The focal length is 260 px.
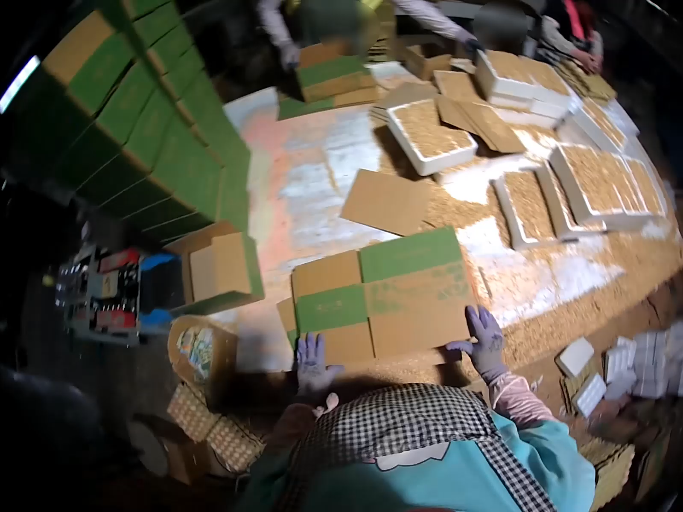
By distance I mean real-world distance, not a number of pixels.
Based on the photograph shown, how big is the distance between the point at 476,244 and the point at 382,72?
0.863 m

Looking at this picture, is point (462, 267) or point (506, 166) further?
point (506, 166)

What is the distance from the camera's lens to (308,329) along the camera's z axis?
0.633 metres

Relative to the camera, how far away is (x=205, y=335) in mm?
666

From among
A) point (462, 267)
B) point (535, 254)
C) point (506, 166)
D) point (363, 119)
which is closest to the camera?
point (462, 267)

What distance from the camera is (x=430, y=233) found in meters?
0.584

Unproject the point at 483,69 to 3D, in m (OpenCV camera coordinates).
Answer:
(0.521, -0.722, 0.701)

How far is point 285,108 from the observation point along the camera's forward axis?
3.096 feet

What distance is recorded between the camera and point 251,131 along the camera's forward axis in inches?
37.52

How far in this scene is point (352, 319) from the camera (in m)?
0.602

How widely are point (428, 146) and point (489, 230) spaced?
0.997 feet

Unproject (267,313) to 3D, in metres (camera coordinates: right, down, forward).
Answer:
(-0.213, 0.163, 0.715)

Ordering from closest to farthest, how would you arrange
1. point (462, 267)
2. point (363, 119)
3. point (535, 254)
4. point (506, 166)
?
point (462, 267), point (535, 254), point (506, 166), point (363, 119)

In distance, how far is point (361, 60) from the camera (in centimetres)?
85.0

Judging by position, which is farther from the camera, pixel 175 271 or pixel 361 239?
pixel 175 271

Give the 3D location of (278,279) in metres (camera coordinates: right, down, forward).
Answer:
(-0.187, 0.069, 0.761)

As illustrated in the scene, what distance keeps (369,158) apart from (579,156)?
2.189 ft

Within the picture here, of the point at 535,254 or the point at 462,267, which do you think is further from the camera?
the point at 535,254

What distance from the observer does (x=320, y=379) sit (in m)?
0.532

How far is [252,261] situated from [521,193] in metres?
0.805

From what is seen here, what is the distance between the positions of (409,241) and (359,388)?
0.400m

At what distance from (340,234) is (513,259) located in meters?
0.518

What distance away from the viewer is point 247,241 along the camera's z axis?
724 millimetres
